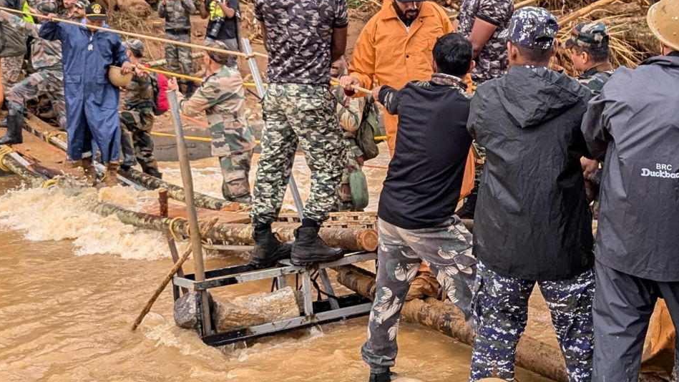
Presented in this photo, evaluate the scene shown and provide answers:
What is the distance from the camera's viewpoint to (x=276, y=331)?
19.3 ft

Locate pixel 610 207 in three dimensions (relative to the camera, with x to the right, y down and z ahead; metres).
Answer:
(1.05, 0.06, 3.52)

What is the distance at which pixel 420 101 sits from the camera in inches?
182

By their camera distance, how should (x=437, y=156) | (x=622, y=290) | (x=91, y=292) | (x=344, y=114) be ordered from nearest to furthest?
(x=622, y=290) < (x=437, y=156) < (x=344, y=114) < (x=91, y=292)

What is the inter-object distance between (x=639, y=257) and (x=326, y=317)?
3.00 metres

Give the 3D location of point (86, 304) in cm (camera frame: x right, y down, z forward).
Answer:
(-177, 81, 699)

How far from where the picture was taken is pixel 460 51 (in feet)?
14.8

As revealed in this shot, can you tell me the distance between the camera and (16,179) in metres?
12.1

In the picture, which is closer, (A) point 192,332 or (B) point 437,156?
(B) point 437,156

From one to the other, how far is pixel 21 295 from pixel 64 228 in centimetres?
195

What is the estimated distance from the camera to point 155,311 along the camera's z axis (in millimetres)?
6733

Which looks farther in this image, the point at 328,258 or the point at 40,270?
the point at 40,270

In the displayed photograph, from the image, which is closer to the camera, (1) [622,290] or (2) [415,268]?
(1) [622,290]

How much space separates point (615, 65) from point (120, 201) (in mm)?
6264

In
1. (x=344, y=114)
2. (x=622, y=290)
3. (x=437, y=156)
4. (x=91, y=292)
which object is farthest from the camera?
(x=91, y=292)

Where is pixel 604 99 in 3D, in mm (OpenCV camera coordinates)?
(1028, -358, 3515)

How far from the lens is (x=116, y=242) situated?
28.2ft

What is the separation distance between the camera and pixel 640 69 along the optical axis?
3.48m

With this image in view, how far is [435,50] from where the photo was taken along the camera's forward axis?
4.57m

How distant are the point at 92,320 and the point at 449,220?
2.99m

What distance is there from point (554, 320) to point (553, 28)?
128 cm

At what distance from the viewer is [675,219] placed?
3.33m

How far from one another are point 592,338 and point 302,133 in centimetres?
249
